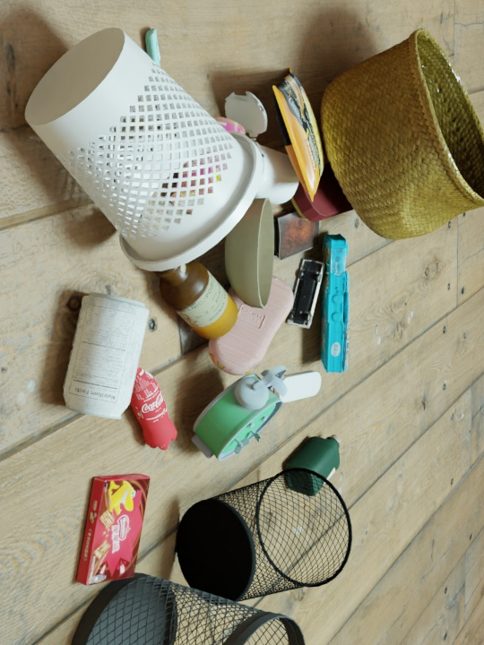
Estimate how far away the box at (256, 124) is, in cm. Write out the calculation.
Edge pixels: (241, 94), (282, 204)
Actual size ≈ 16.3 cm
Apparent size = √((282 - 241)² + (204 - 94)²) = 117 px
Focal length ≈ 820 px
Distance = focal length · actual size / apparent size = 820 · 16.3 / 117 = 114.2 cm
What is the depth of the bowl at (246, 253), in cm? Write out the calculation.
Edge pixels: (257, 199), (252, 307)
Actual size ≈ 14.9 cm
Apparent size = √((257 - 252)² + (307 - 199)²) = 108 px
Distance = focal length · actual size / apparent size = 820 · 14.9 / 108 = 113.1 cm
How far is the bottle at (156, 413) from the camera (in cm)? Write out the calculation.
Edge pixels: (137, 369), (167, 448)
Actual size ≈ 10.8 cm
Apparent size = √((167 - 137)² + (448 - 369)²) = 85 px
Distance = focal length · actual size / apparent size = 820 · 10.8 / 85 = 104.2 cm
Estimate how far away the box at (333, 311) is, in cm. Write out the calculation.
Edge pixels: (336, 234), (334, 373)
Actual size ≈ 23.5 cm
Apparent size = √((336 - 334)² + (373 - 234)²) = 139 px
Distance = focal length · actual size / apparent size = 820 · 23.5 / 139 = 138.6 cm
